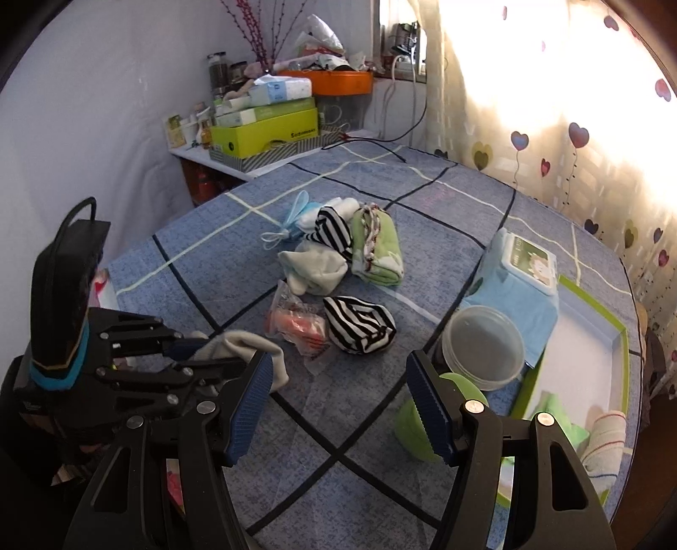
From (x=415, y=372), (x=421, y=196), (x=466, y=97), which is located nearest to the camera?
(x=415, y=372)

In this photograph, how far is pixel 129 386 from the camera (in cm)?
10.8

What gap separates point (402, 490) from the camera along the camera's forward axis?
5.75 inches

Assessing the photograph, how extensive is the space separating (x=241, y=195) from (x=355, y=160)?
259 mm

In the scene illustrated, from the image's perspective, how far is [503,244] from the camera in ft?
0.789

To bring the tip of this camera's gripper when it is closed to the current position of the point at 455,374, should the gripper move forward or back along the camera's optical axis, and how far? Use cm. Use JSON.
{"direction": "forward", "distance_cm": 2.3}

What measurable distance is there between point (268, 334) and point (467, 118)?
2.159 ft

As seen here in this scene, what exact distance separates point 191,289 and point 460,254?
0.343 meters

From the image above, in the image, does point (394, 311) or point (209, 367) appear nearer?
point (209, 367)

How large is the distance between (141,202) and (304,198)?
3.198 feet

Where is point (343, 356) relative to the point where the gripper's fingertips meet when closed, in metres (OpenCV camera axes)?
(0.004, 0.024, 0.098)

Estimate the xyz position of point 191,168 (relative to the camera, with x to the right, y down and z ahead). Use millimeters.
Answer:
(-633, -516, 914)

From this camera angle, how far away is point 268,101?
1.599 ft

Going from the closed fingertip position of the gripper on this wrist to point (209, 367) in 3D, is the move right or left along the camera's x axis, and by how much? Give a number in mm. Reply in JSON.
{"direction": "left", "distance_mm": 90}

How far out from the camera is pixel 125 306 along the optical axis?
25.7cm

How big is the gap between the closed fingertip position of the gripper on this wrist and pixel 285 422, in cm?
9.9

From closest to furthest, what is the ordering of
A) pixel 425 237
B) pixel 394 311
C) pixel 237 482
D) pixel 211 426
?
pixel 211 426
pixel 237 482
pixel 394 311
pixel 425 237

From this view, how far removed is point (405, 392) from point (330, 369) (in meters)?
0.069

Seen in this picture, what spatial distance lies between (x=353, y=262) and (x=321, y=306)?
0.061m

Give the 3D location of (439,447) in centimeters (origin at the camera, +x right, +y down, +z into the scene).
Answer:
(3.4, 5.3, 7.0)

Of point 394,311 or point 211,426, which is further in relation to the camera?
point 394,311

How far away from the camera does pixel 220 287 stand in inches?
11.09

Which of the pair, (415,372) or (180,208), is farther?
(180,208)

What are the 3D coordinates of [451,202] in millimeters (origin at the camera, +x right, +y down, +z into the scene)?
(200, -150, 410)

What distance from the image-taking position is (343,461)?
16.4cm

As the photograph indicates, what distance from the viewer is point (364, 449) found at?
0.172 m

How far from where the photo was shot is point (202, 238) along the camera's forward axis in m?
0.349
